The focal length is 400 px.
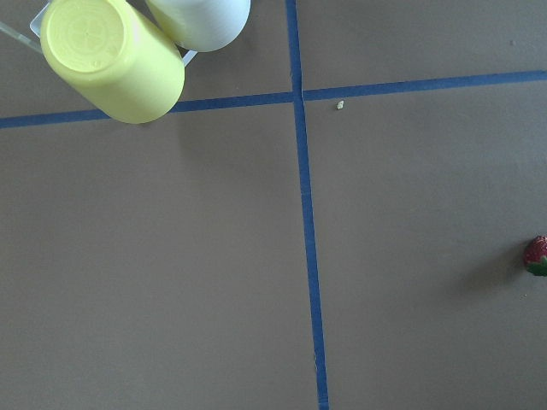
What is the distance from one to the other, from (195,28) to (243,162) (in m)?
0.14

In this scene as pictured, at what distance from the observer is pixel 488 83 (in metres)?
0.37

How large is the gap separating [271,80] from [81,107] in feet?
0.59

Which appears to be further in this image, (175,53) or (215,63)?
(215,63)

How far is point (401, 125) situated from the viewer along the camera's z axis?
0.38 meters

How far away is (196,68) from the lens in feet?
1.23

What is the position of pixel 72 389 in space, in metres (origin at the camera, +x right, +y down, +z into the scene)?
(-0.198, 0.179, 0.389)

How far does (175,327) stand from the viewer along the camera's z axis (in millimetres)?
385

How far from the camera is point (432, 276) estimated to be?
0.38 meters

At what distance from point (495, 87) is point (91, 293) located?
0.43m

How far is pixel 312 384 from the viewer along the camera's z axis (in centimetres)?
38.6

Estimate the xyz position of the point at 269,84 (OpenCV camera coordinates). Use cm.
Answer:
(-0.4, -11.5, 37.4)

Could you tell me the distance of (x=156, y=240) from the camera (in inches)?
15.02

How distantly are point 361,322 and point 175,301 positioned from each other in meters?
0.18

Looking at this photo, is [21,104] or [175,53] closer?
[175,53]

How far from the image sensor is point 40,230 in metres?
0.38

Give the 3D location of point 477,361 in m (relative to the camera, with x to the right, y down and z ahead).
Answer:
(0.197, 0.149, 0.383)

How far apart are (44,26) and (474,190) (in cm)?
36.4

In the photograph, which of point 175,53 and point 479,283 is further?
point 479,283

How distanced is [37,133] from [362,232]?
0.33 metres

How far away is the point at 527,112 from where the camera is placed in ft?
1.22
